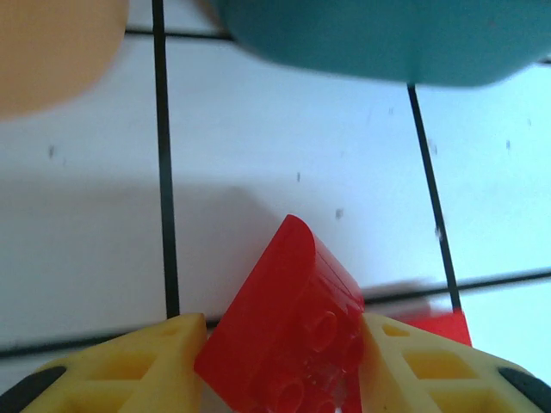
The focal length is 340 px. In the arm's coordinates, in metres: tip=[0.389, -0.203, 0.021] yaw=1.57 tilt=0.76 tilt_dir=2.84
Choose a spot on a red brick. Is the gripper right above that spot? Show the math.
Red brick: at (288, 327)
Where the gripper would land: (279, 332)
Offset right in the picture ≈ -0.003 m
Offset up in the picture ≈ 0.003 m
Picture right, in the arm's axes = (cos(yaw), sin(yaw)) = (cos(1.57), sin(1.57)) = (0.001, 1.000)
Picture up, in the arm's axes = (-sin(yaw), cos(yaw)) = (-1.000, 0.001)
Move = offset right × picture right + offset up × picture up = -0.003 × (0.001, 1.000) + 0.003 × (-1.000, 0.001) = (-0.003, -0.003) m
New position = tip + move = (0.389, -0.203) + (-0.003, -0.003) = (0.386, -0.206) m
Distance to move = √((-0.003)² + (-0.003)²) = 0.004 m
Lined up (within 0.02 m)? 0.004 < 0.02, so yes
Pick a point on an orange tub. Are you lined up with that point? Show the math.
Orange tub: at (52, 52)
Where the gripper would land: (279, 332)
Offset right in the picture ≈ -0.069 m
Offset up in the picture ≈ 0.081 m
Picture right, in the arm's axes = (cos(yaw), sin(yaw)) = (cos(1.57), sin(1.57)) = (0.001, 1.000)
Picture up, in the arm's axes = (-sin(yaw), cos(yaw)) = (-1.000, 0.001)
Move = offset right × picture right + offset up × picture up = -0.069 × (0.001, 1.000) + 0.081 × (-1.000, 0.001) = (-0.081, -0.069) m
New position = tip + move = (0.389, -0.203) + (-0.081, -0.069) = (0.308, -0.272) m
Distance to move = √((-0.081)² + (-0.069)²) = 0.106 m
Lined up (within 0.02 m)? 0.106 ≥ 0.02, so no
